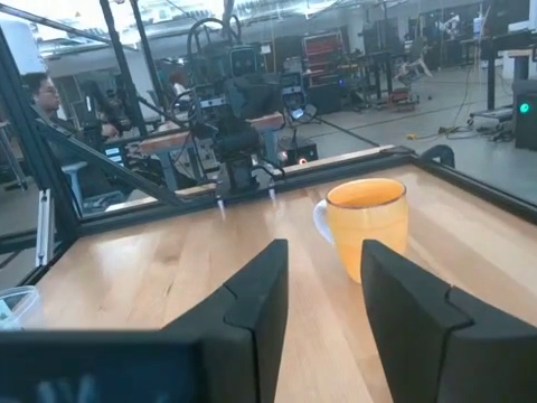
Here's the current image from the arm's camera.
How far in the gripper's pointing direction does the cup located at (363, 212) lie beyond the fingertips?
Answer: Approx. 24.1 cm.
Is the arm lined up on the cup located at (363, 212), give or take 5 cm?
Answer: No.
